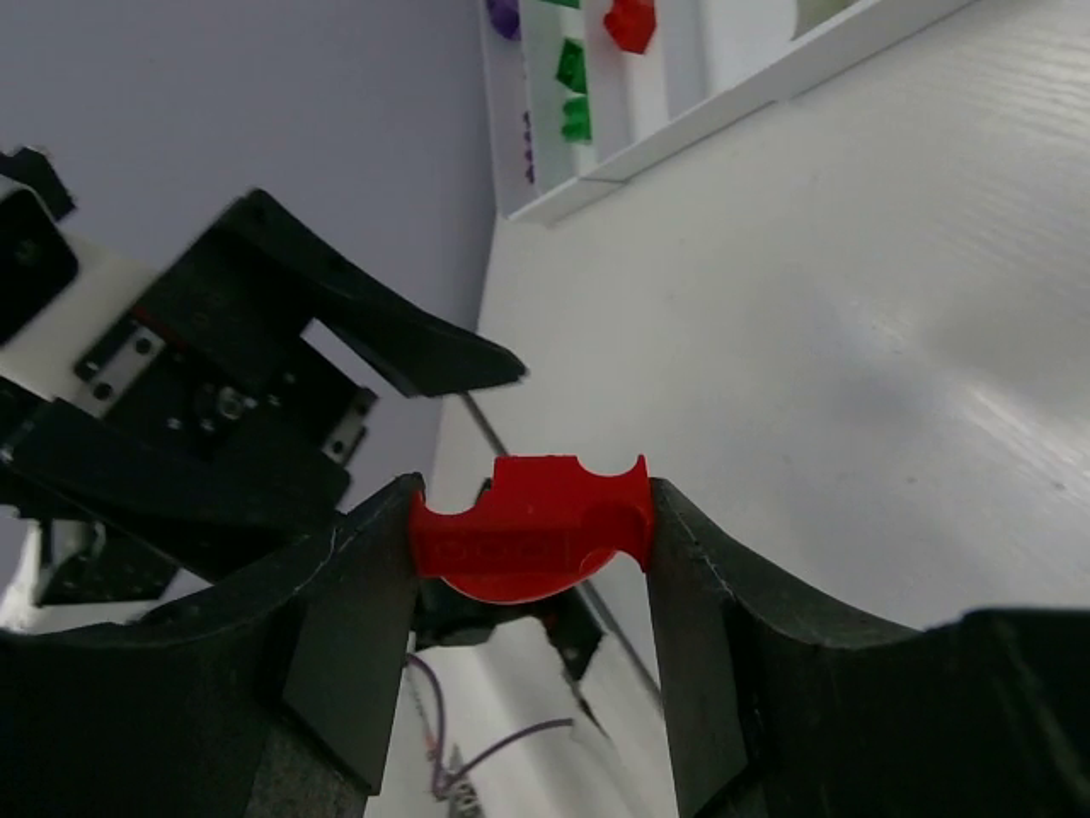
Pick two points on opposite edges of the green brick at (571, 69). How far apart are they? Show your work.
Actual size ≈ 3.5 cm
Opposite edges: (571, 40), (571, 89)
Apparent size = 89 - 40 = 49 px
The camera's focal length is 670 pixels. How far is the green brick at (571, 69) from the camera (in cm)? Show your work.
Distance from the camera = focal length * actual size / apparent size = 670 * 3.5 / 49 = 47.9 cm
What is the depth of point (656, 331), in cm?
48.5
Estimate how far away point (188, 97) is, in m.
0.561
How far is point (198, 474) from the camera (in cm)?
20.3
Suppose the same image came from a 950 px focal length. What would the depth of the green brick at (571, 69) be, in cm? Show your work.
Distance from the camera = focal length * actual size / apparent size = 950 * 3.5 / 49 = 67.9 cm
